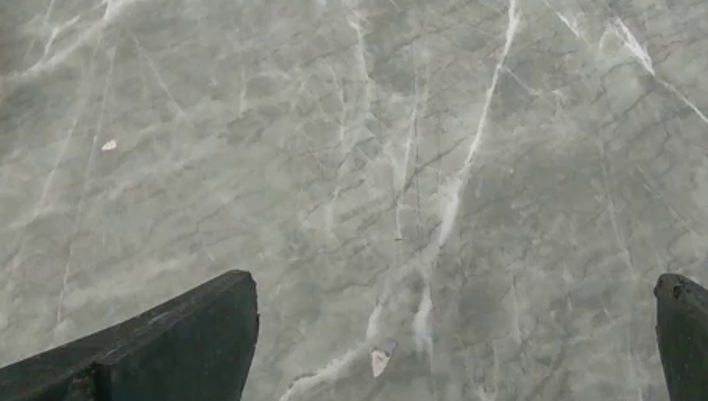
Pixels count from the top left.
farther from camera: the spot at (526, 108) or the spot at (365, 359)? the spot at (526, 108)
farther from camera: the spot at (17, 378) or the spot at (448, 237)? the spot at (448, 237)
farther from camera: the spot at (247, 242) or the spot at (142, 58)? the spot at (142, 58)
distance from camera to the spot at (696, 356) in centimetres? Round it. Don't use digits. eleven centimetres
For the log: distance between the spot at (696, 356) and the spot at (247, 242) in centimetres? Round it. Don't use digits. sixteen centimetres
